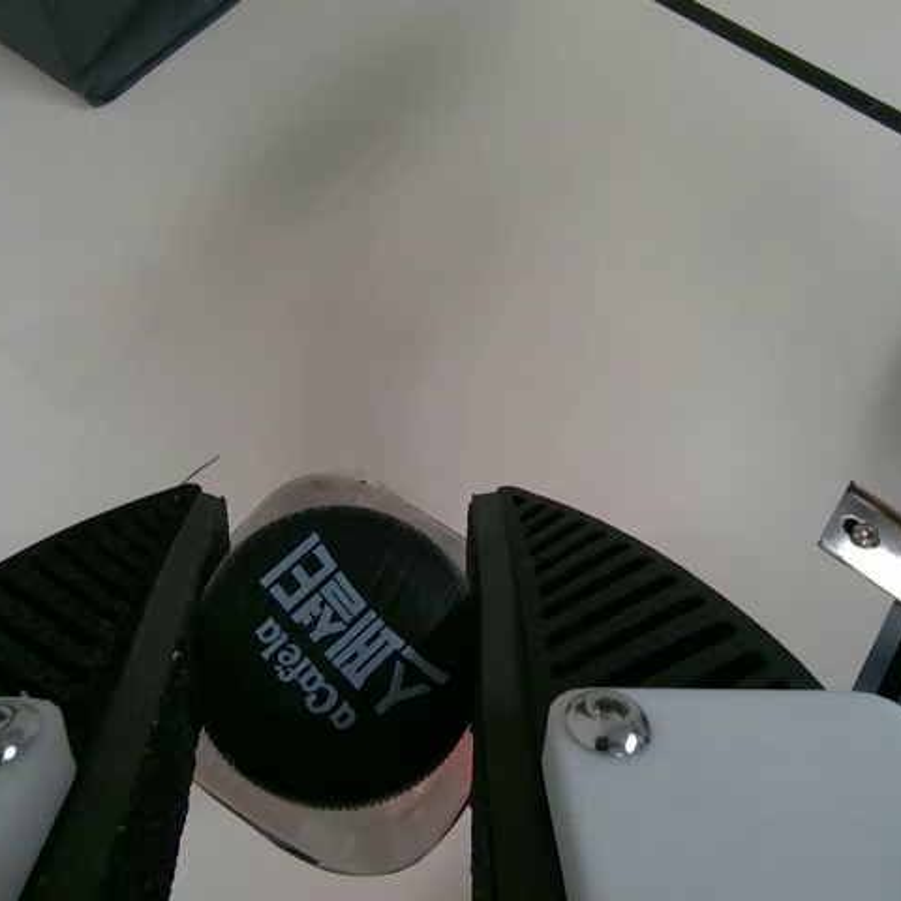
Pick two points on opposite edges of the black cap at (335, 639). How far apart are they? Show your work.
Real size: about 3.9 cm
Edges: (335, 507), (335, 806)
Size in pixels = 806 - 507 = 299 px
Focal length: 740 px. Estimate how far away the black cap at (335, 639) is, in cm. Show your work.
Depth = focal length * real size / size in pixels = 740 * 3.9 / 299 = 9.7 cm
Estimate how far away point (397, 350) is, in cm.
35.1
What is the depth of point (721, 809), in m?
0.060
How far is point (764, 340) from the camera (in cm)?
36.7
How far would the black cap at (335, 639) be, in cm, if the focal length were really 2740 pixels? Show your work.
Depth = focal length * real size / size in pixels = 2740 * 3.9 / 299 = 35.7 cm
